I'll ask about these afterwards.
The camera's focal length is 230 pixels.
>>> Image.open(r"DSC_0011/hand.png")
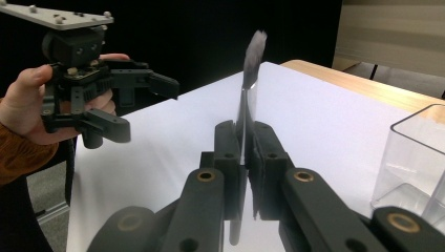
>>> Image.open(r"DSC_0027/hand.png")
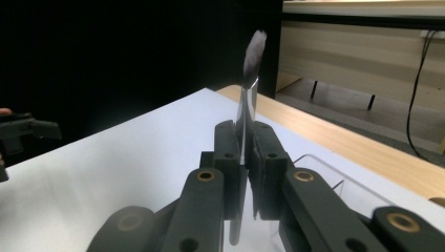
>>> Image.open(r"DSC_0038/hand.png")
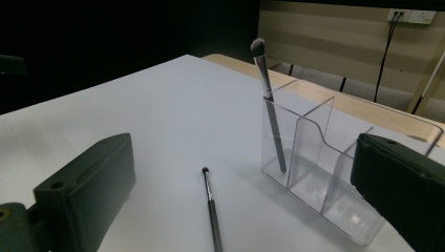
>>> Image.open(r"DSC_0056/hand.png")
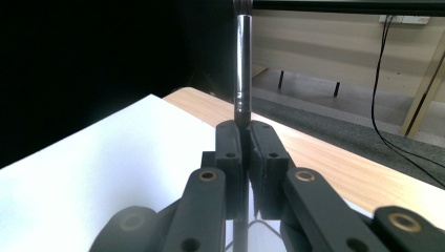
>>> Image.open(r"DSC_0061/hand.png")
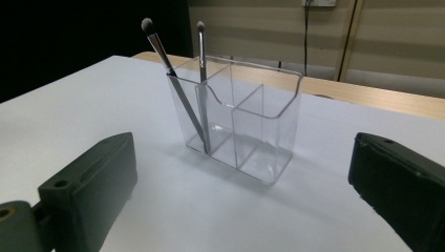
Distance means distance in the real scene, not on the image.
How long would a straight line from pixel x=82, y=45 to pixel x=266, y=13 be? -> 41.1 inches
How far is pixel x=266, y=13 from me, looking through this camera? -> 54.7 inches
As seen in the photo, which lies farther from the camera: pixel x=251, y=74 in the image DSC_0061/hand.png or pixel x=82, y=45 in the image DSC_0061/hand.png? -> pixel x=82, y=45 in the image DSC_0061/hand.png
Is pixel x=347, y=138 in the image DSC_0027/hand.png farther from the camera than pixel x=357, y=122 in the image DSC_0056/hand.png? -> no
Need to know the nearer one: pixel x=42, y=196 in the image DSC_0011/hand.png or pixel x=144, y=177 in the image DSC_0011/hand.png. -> pixel x=144, y=177 in the image DSC_0011/hand.png
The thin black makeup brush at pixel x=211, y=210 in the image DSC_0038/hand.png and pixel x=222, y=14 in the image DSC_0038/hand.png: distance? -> 41.9 inches
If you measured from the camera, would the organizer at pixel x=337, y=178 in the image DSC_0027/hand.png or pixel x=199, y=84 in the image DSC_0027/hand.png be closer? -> the organizer at pixel x=337, y=178 in the image DSC_0027/hand.png
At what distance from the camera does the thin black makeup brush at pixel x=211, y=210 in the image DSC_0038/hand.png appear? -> 9.1 inches
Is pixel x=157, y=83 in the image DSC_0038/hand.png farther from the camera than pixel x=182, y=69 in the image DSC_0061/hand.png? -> yes
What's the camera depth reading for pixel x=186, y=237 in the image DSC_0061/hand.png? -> 7.8 inches
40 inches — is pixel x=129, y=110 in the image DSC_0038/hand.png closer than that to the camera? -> yes
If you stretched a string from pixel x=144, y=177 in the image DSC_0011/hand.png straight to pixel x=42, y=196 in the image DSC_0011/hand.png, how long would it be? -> 56.3 inches
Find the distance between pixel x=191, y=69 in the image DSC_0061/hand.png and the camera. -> 10.4 inches
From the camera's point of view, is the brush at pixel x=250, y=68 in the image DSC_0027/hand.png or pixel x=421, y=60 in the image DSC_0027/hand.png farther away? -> pixel x=421, y=60 in the image DSC_0027/hand.png
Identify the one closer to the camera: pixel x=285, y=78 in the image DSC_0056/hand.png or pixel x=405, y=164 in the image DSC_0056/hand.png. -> pixel x=405, y=164 in the image DSC_0056/hand.png
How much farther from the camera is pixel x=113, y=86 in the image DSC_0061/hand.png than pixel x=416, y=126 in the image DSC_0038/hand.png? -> 11.2 inches
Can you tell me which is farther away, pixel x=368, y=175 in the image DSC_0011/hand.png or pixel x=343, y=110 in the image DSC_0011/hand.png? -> pixel x=343, y=110 in the image DSC_0011/hand.png
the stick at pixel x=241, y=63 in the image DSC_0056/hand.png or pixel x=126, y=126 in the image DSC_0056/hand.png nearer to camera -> the stick at pixel x=241, y=63 in the image DSC_0056/hand.png
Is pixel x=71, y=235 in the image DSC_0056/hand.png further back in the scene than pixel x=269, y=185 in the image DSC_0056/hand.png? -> yes
